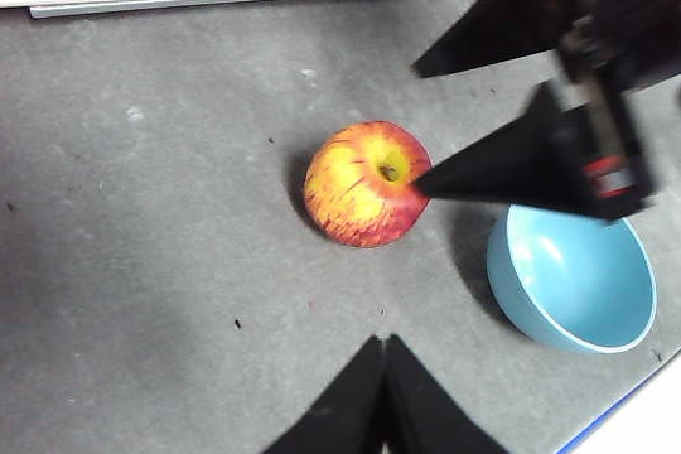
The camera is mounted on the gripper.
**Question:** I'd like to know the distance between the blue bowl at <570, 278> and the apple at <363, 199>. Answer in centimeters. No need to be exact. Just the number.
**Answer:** 19

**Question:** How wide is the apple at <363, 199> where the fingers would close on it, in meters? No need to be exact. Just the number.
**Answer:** 0.07

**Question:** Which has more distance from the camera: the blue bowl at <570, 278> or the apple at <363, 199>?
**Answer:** blue bowl

